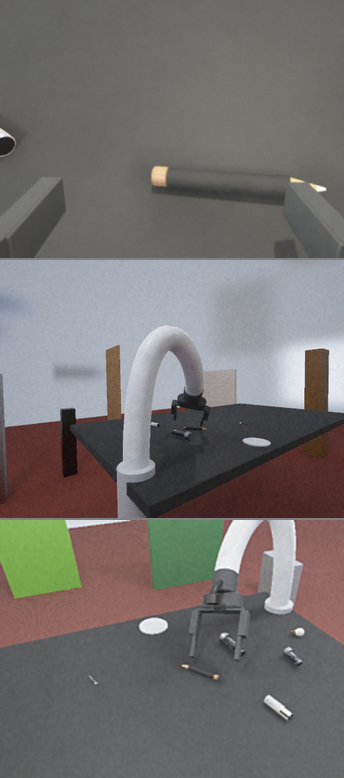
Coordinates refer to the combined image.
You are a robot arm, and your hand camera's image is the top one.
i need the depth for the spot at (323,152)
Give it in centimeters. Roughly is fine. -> 17 cm.
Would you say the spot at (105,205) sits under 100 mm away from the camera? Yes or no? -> No.
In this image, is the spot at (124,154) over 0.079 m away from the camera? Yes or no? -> Yes.
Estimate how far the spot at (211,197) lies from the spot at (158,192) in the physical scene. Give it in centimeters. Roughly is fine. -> 4 cm.
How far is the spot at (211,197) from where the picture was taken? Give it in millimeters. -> 167 mm.
